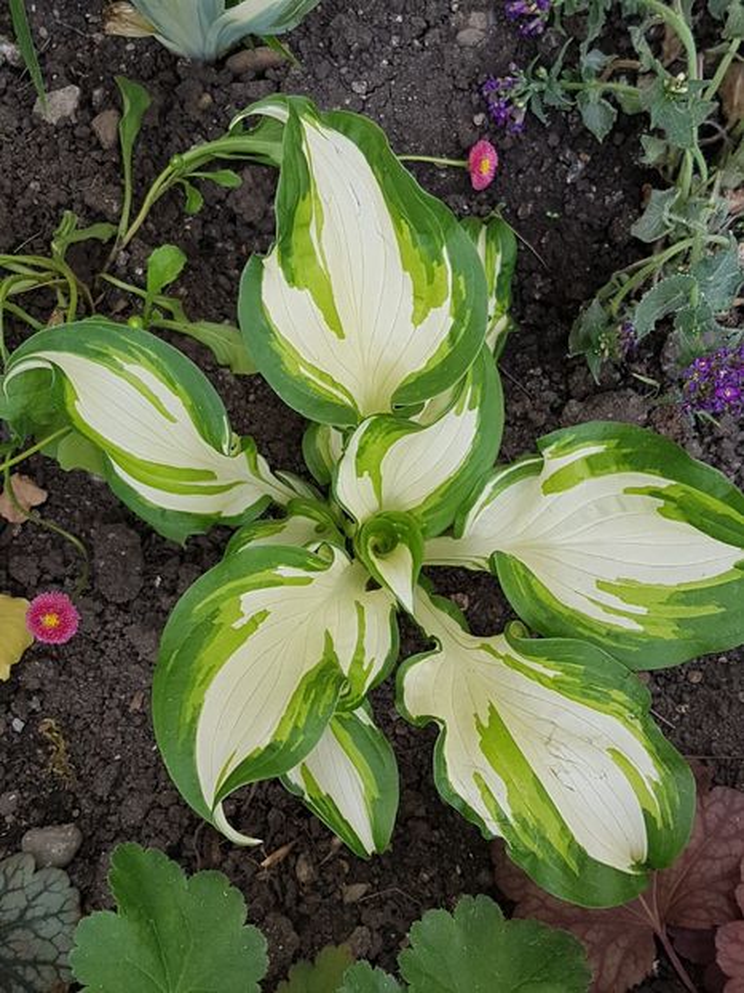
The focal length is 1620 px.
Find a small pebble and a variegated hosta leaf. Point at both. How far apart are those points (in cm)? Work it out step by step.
Small pebble: pixel (53, 843), depth ≈ 71.2 cm
Variegated hosta leaf: pixel (356, 276), depth ≈ 65.2 cm
Difference across the image ≈ 27.6 cm
Depth difference = 71.2 − 65.2 = 6.0 cm
Distance = √(difference across the image² + depth difference²) = √(27.6² + 6.0²) = 28.2 cm
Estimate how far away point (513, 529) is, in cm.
68.8
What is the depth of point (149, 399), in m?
0.66
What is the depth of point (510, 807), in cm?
65.5
